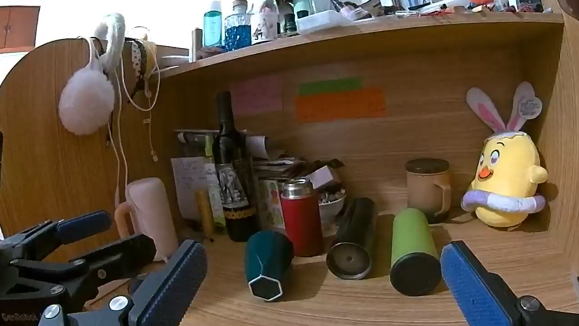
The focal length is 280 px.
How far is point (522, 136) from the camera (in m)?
0.40
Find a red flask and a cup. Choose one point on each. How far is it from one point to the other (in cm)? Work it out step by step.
Red flask: pixel (299, 199), depth ≈ 43.5 cm
Cup: pixel (268, 249), depth ≈ 36.0 cm
Difference in the image plane ≈ 7.1 cm
Depth difference = 43.5 - 36.0 = 7.5 cm
Distance = √(difference in the image plane² + depth difference²) = √(7.1² + 7.5²) = 10.3 cm
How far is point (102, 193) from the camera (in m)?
0.40
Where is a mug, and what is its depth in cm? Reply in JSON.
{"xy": [148, 207], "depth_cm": 42.0}
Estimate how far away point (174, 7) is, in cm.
70.7
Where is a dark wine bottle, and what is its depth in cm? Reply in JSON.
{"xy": [228, 145], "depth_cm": 50.2}
